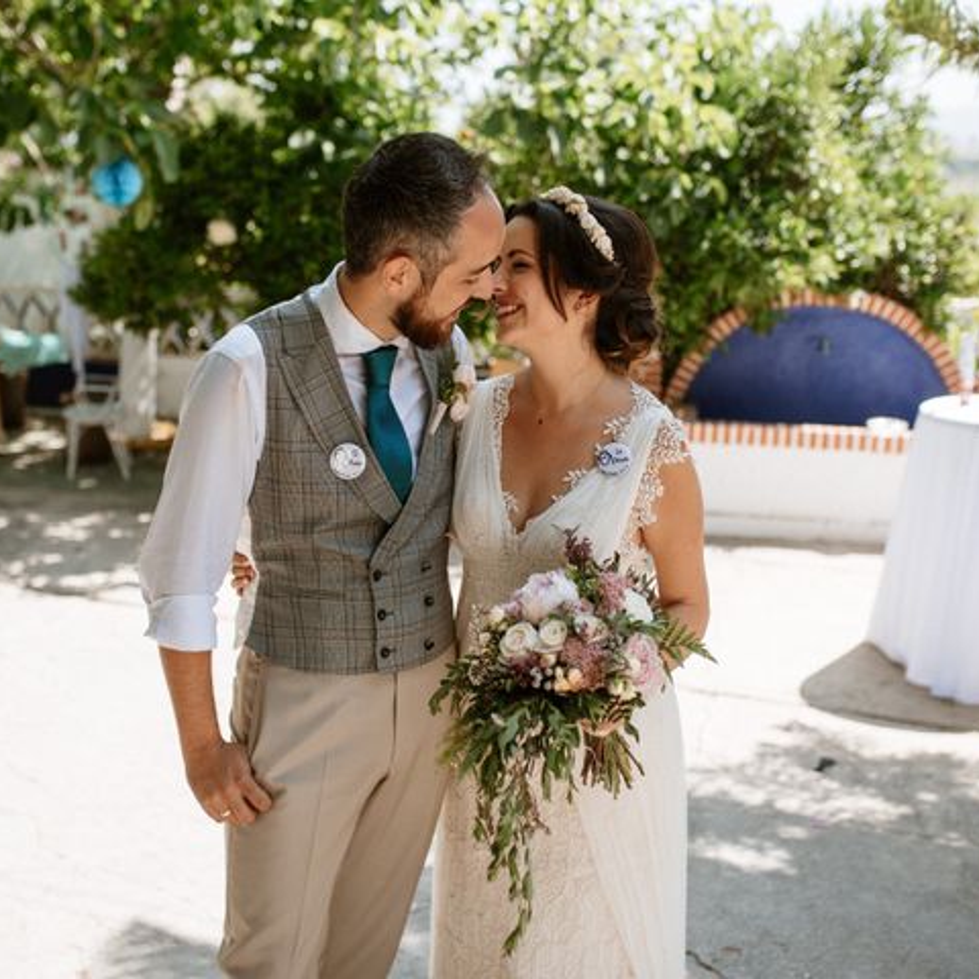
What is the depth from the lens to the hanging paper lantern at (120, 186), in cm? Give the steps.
Edges: (90, 182), (143, 182)
Real size across the line of sight ≈ 27.1 cm
Apparent size = 143 - 90 = 53 px
Focal length ≈ 1310 px
Distance = focal length · real size / apparent size = 1310 · 27.1 / 53 = 669.8 cm
